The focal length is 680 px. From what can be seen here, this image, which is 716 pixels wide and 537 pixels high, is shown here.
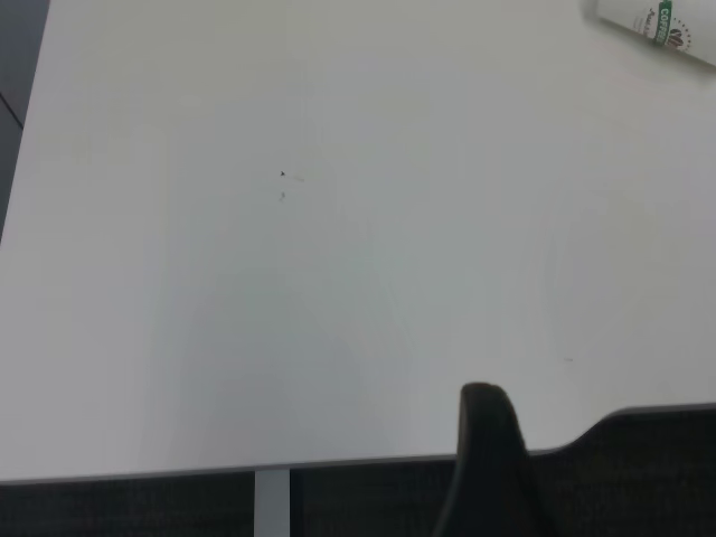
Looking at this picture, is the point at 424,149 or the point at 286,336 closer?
the point at 286,336

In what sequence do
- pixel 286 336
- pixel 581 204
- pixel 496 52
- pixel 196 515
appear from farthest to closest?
pixel 196 515 > pixel 496 52 > pixel 581 204 > pixel 286 336

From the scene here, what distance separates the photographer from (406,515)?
1.260m

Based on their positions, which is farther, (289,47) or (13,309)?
(289,47)

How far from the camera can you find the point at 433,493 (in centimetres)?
127.7

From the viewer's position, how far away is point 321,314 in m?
0.513

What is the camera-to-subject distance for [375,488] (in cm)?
127.8

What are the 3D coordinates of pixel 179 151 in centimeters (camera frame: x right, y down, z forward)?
(-15.7, -10.6, 57.9)

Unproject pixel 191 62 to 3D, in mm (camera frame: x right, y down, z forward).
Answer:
(-156, -194, 622)

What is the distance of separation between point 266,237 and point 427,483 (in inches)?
34.31

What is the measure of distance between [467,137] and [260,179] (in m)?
0.178

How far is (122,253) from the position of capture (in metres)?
0.538

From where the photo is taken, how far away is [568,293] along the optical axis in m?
0.518

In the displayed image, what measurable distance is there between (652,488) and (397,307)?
3.277 feet

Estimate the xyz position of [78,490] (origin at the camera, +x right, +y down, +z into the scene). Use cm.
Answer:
(-53.8, 40.2, 129.9)

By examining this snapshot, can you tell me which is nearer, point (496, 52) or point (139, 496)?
point (496, 52)

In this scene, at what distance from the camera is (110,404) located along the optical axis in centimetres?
48.5

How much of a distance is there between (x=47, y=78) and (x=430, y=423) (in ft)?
1.483

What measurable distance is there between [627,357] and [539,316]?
6.7 cm

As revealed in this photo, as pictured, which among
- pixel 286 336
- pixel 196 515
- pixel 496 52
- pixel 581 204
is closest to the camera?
pixel 286 336

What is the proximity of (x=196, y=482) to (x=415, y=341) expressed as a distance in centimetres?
93.3

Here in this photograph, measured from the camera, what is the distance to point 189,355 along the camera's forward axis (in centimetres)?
50.0

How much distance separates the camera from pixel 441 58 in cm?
62.0
